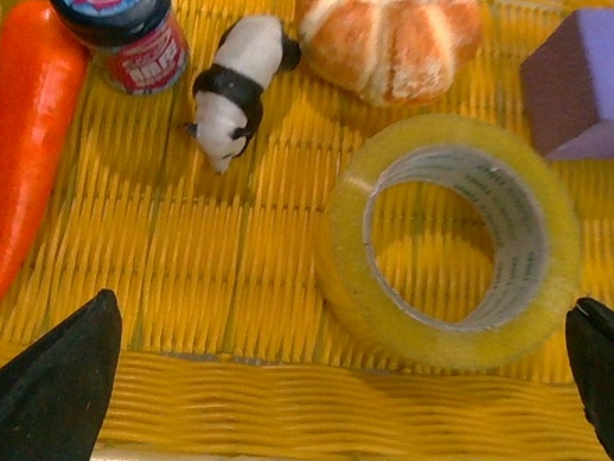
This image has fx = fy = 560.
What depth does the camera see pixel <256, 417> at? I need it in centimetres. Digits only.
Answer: 21.9
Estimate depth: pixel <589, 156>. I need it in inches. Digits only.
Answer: 11.8
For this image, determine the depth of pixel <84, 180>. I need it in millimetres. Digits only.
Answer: 269
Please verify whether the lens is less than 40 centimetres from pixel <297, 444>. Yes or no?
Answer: yes
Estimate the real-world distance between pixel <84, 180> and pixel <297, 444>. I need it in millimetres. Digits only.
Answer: 160
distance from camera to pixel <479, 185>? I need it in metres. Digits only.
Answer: 0.270
